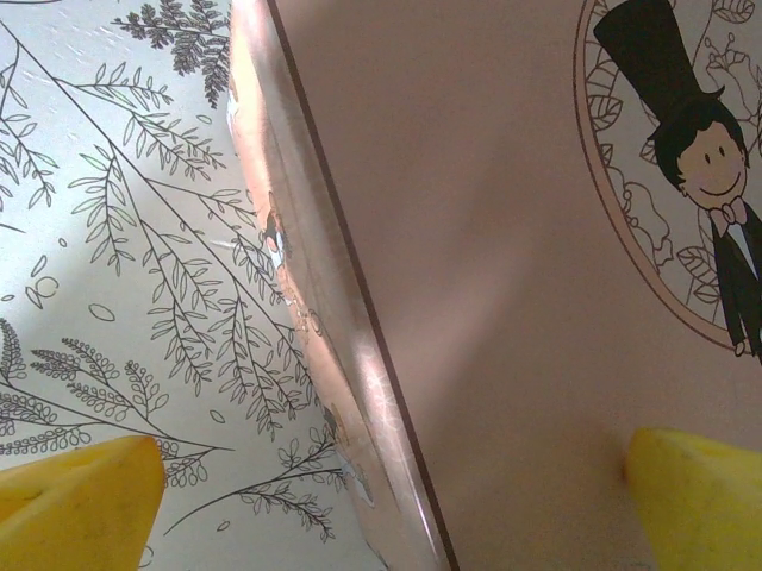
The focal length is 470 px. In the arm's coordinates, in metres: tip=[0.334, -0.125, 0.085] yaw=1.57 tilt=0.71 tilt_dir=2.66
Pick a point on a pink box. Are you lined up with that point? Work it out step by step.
Pink box: pixel (512, 238)
Spot straight below the gripper: (393, 455)
Offset right in the image ≈ 0.019 m
Offset up in the image ≈ 0.043 m
Image right, in the arm's axes = (cos(yaw), sin(yaw)) = (cos(1.57), sin(1.57)) = (0.001, 1.000)
Image up, in the arm's axes = (-sin(yaw), cos(yaw)) = (-1.000, 0.001)
Move = offset right · image right + offset up · image up = 0.019 · (0.001, 1.000) + 0.043 · (-1.000, 0.001) = (-0.043, 0.019) m
Target = tip + move = (0.334, -0.125) + (-0.043, 0.019) = (0.291, -0.106) m
Distance to move = √((-0.043)² + 0.019²) = 0.047 m
Lined up (within 0.02 m)? 0.047 ≥ 0.02, so no
